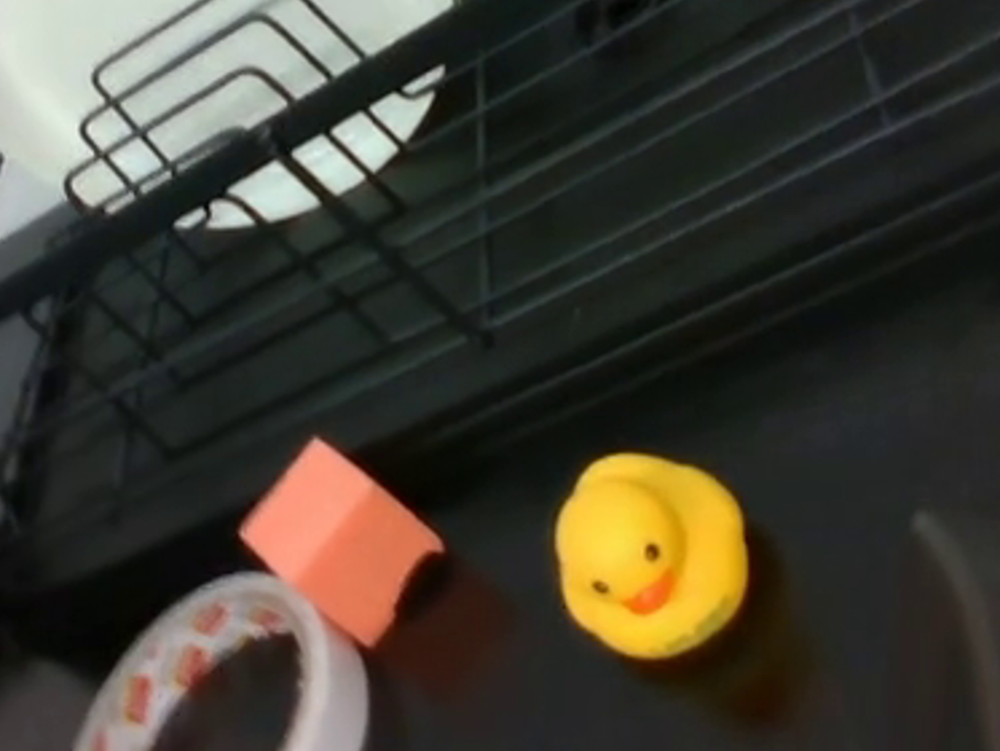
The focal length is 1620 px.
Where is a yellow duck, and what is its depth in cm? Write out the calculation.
Location: (650, 532)
Endpoints: (651, 457), (651, 658)
Size in the image = 658 - 457 = 201 px
True size: about 5.0 cm
Depth = focal length * true size / size in the image = 1620 * 5.0 / 201 = 40.3 cm
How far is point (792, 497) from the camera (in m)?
0.41
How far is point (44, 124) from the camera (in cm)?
61.4
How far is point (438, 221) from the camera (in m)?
0.56
